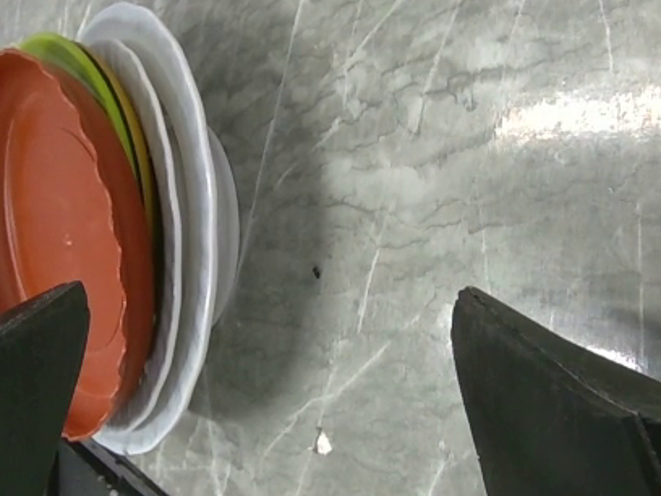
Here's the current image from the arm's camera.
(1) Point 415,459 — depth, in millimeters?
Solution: 209 millimeters
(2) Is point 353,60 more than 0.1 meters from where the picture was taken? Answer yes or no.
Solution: yes
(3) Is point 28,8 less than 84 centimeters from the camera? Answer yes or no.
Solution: yes
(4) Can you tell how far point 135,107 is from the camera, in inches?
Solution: 10.0 inches
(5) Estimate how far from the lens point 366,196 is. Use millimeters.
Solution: 220 millimeters
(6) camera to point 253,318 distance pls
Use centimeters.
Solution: 27.6 centimeters
